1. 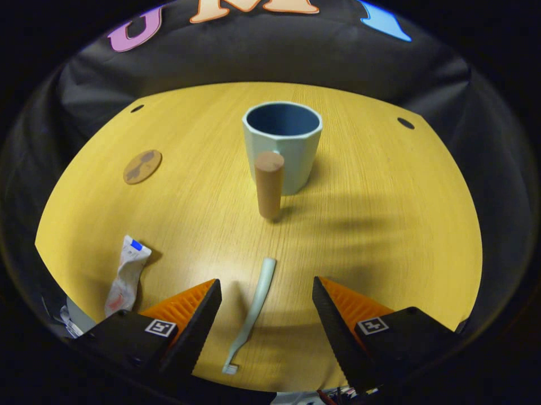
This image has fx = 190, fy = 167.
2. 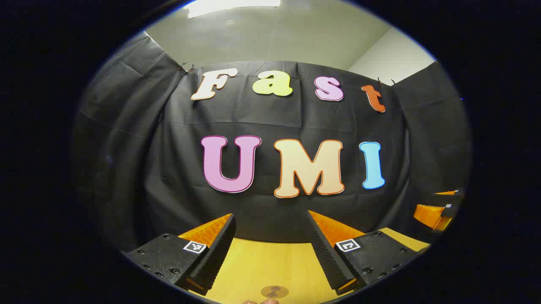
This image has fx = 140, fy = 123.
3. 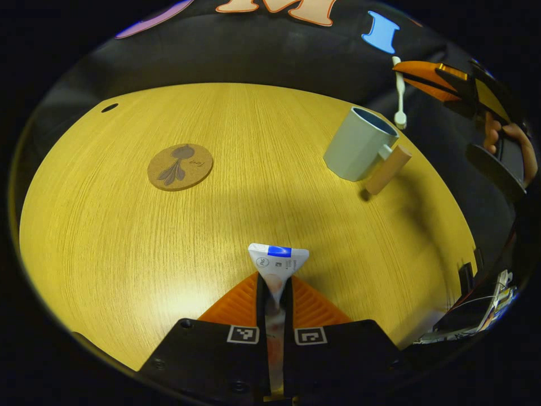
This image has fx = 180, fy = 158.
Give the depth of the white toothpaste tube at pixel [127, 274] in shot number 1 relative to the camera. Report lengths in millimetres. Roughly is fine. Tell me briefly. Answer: Looks like 143 mm.
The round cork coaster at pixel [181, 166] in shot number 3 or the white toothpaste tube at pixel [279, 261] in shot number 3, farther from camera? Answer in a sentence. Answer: The round cork coaster sits farther back.
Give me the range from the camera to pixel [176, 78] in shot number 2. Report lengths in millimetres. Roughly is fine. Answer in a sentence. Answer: I'd estimate 675 mm.
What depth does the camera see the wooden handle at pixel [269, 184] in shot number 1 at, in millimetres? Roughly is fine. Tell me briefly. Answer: About 133 mm from the camera.
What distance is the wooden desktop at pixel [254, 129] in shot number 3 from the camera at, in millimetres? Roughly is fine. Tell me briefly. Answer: Close to 286 mm.
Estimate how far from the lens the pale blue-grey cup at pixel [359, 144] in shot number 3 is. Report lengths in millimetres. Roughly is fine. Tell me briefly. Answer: Estimated at 196 mm.
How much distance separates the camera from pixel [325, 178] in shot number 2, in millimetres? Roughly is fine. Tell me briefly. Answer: Roughly 583 mm.
